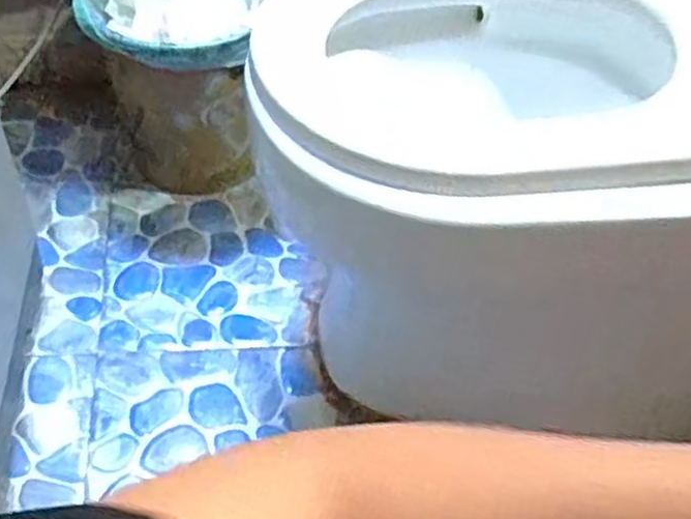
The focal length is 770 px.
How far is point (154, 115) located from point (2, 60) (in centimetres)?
35.4

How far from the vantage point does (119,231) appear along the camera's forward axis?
1007 millimetres

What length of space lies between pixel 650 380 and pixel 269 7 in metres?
0.468

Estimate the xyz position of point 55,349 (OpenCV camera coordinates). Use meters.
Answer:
(-0.350, 0.108, 0.877)

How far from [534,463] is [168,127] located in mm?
754

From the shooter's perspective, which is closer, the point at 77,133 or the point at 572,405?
the point at 572,405

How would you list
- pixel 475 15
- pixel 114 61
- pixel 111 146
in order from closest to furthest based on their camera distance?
pixel 475 15, pixel 114 61, pixel 111 146

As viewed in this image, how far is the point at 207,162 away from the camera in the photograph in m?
1.004

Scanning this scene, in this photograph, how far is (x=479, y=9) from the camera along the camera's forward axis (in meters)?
0.806

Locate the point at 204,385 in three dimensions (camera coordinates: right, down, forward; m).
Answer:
(-0.166, 0.147, 0.871)

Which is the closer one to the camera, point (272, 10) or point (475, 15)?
point (272, 10)

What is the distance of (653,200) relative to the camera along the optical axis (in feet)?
1.951

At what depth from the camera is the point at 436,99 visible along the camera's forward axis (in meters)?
0.722

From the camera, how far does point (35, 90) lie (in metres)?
1.146

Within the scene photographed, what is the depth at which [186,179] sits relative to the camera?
3.337 feet

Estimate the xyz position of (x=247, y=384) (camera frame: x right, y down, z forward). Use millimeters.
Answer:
(-115, 145, 875)

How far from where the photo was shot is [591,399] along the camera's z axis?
2.434ft

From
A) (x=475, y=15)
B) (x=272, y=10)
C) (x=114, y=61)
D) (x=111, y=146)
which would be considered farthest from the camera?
(x=111, y=146)

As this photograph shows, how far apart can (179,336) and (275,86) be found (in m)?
0.366

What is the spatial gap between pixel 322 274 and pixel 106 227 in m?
0.301

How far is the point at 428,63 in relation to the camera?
2.520 ft

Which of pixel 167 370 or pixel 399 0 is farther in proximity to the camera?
pixel 167 370

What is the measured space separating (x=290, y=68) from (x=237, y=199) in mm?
403
